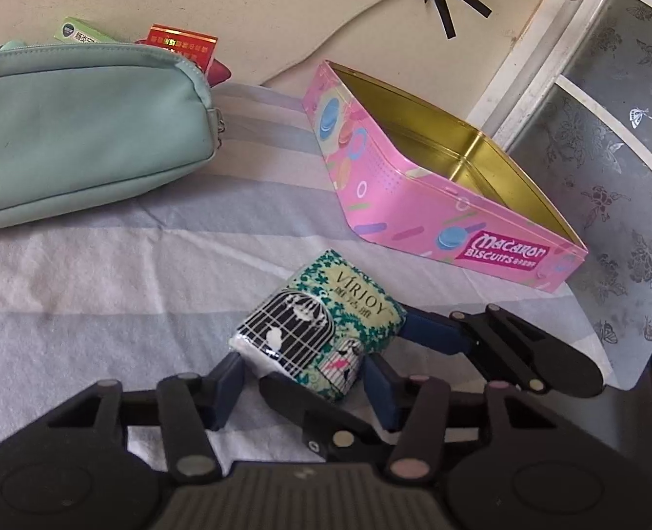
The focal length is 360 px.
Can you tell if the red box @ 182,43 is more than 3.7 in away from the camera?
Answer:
Yes.
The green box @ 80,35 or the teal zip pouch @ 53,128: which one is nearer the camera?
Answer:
The teal zip pouch.
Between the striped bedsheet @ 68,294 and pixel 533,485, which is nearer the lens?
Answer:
Pixel 533,485.
